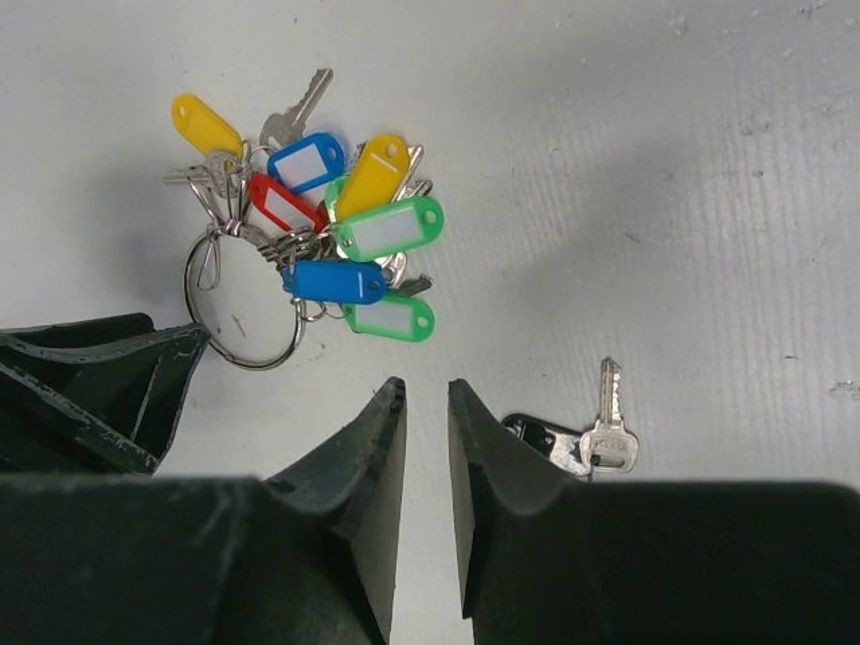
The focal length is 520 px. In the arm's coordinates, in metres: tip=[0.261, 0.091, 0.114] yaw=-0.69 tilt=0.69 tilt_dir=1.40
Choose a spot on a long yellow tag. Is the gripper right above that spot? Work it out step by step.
Long yellow tag: at (378, 175)
Spot straight below the gripper: (512, 306)
Offset right in the picture ~ -0.062 m
Offset up in the picture ~ 0.056 m
Picture right, in the arm's axes = (cos(yaw), sin(yaw)) = (cos(-0.69), sin(-0.69)) = (0.771, -0.637)
Picture up, in the arm's axes = (-sin(yaw), cos(yaw)) = (0.637, 0.771)
Move = offset right * picture right + offset up * picture up = -0.062 * (0.771, -0.637) + 0.056 * (0.637, 0.771) = (-0.012, 0.083) m
Goal = tip + move = (0.261, 0.091) + (-0.012, 0.083) = (0.249, 0.174) m
Length of the move = sqrt((-0.012)**2 + 0.083**2) = 0.084 m
Lined up (within 0.02 m)? 0.084 >= 0.02, so no
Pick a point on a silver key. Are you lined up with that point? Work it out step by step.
Silver key: at (282, 131)
Spot straight below the gripper: (512, 306)
Offset right in the picture ~ -0.117 m
Offset up in the picture ~ 0.077 m
Picture right, in the arm's axes = (cos(yaw), sin(yaw)) = (cos(-0.69), sin(-0.69)) = (0.771, -0.637)
Picture up, in the arm's axes = (-sin(yaw), cos(yaw)) = (0.637, 0.771)
Move = offset right * picture right + offset up * picture up = -0.117 * (0.771, -0.637) + 0.077 * (0.637, 0.771) = (-0.041, 0.134) m
Goal = tip + move = (0.261, 0.091) + (-0.041, 0.134) = (0.220, 0.225) m
Length of the move = sqrt((-0.041)**2 + 0.134**2) = 0.140 m
Lined up (within 0.02 m)? 0.140 >= 0.02, so no
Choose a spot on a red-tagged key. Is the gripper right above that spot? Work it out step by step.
Red-tagged key: at (273, 200)
Spot straight below the gripper: (512, 306)
Offset right in the picture ~ -0.123 m
Offset up in the picture ~ 0.044 m
Picture right, in the arm's axes = (cos(yaw), sin(yaw)) = (cos(-0.69), sin(-0.69)) = (0.771, -0.637)
Picture up, in the arm's axes = (-sin(yaw), cos(yaw)) = (0.637, 0.771)
Move = offset right * picture right + offset up * picture up = -0.123 * (0.771, -0.637) + 0.044 * (0.637, 0.771) = (-0.067, 0.112) m
Goal = tip + move = (0.261, 0.091) + (-0.067, 0.112) = (0.194, 0.203) m
Length of the move = sqrt((-0.067)**2 + 0.112**2) = 0.131 m
Lined up (within 0.02 m)? 0.131 >= 0.02, so no
